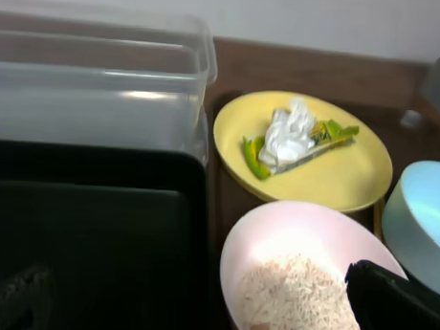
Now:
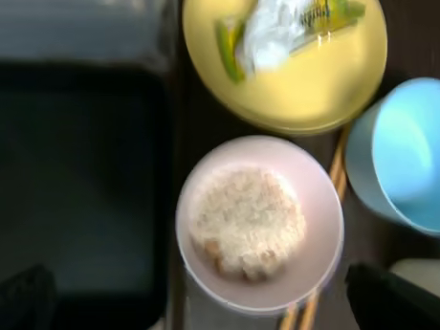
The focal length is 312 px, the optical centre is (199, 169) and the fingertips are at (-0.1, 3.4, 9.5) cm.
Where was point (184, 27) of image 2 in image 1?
[214, 136]
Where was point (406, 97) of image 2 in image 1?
[417, 177]
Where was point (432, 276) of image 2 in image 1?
out of view
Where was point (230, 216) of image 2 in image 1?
[278, 293]
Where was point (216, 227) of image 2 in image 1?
[263, 308]
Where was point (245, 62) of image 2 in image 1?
[268, 160]
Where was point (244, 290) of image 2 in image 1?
out of view
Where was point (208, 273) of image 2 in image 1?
out of view
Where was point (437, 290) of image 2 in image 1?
out of view
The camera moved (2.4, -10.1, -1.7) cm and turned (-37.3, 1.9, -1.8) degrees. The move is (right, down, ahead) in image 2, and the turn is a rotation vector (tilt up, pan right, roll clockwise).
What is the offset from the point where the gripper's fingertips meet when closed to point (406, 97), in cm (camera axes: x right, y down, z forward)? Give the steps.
In image 1: (417, 177)
Lens distortion: small
Corrected for the turn = (417, 177) rotated by (37.3, -1.9, 1.8) degrees = (450, -44)
Shift in y = -44 - 97 = -141 px
Pixels from centre = -44 - 169 = -213 px
Depth = (focal length * move down - pixels from centre * move ahead) / shift = (312 * (-10.1) - (-213) * (-1.7)) / (-141) = (-3151.2 - 362.1) / (-141) = -3513.3 / (-141) = 24.9 cm
Right of the camera ~ 16.7 cm
Down from the camera ~ -5.8 cm
From the fingertips = (right, down, depth) - fingertips = (16.7, -5.8, 24.9) - (-0.1, 3.4, 9.5) = (16.8, -9.2, 15.4) cm
Would the fingertips close on that exact spot? no
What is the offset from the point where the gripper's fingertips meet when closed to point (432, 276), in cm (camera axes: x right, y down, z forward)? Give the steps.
In image 1: out of view, so can't triangulate
Estimated depth ~ 23.2 cm
Right of the camera ~ 17.6 cm
Down from the camera ~ 8.1 cm
From the fingertips = (right, down, depth) - fingertips = (17.6, 8.1, 23.2) - (-0.1, 3.4, 9.5) = (17.7, 4.7, 13.7) cm
Would the fingertips close on that exact spot? no
